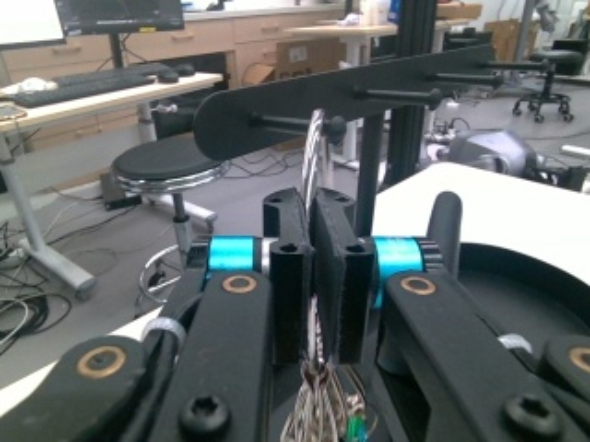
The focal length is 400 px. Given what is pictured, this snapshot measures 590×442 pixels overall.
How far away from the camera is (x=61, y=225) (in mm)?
1788

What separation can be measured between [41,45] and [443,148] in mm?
1944

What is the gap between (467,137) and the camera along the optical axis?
1.896 m

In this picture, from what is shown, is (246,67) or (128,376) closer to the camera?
(128,376)

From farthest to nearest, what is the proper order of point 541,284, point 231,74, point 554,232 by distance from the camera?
point 231,74 > point 554,232 > point 541,284

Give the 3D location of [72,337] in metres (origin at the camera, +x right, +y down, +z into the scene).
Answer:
(-0.672, 0.354, 1.165)

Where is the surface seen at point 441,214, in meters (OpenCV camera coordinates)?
(0.097, -0.004, 0.271)

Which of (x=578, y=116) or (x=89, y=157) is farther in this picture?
(x=578, y=116)

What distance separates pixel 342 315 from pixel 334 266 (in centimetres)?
1.1

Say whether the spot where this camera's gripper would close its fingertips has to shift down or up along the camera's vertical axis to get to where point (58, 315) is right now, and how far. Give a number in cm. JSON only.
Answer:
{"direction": "down", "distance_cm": 30.1}

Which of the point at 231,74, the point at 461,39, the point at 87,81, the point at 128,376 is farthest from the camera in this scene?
the point at 461,39

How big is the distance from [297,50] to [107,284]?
170.7 centimetres

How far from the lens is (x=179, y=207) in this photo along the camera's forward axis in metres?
1.134

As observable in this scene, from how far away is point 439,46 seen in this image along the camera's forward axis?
8.030ft

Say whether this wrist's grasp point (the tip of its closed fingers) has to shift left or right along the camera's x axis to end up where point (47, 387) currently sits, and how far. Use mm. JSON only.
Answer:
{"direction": "left", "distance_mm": 36}

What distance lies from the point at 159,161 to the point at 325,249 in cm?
99.5

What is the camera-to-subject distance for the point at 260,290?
0.237ft

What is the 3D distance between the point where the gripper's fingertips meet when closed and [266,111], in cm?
6.7

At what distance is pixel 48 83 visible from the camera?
1.315 m

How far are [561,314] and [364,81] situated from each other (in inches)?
9.79

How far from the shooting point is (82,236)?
169.5cm

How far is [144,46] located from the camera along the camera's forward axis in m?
2.115

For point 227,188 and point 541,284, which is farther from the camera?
point 227,188

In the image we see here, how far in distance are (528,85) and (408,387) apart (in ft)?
13.426

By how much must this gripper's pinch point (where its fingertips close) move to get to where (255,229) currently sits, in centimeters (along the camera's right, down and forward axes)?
(-17.5, 2.8, 159.6)

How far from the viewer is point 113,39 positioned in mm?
1550

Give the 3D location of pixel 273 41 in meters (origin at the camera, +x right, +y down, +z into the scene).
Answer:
(-0.148, -1.223, 2.712)
